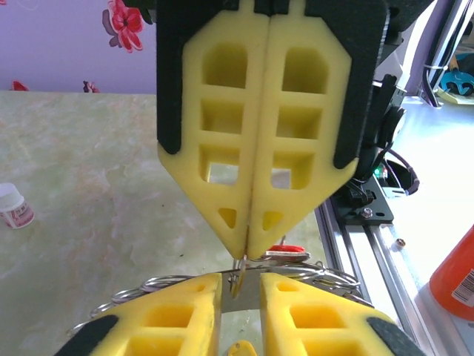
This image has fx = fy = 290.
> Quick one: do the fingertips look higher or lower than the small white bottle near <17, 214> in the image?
Lower.
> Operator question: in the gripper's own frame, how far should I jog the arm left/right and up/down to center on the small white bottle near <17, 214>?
Left: 0.261 metres, down: 0.128 metres.
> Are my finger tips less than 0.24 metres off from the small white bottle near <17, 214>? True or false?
False.
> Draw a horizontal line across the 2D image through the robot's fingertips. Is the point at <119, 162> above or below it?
Above.
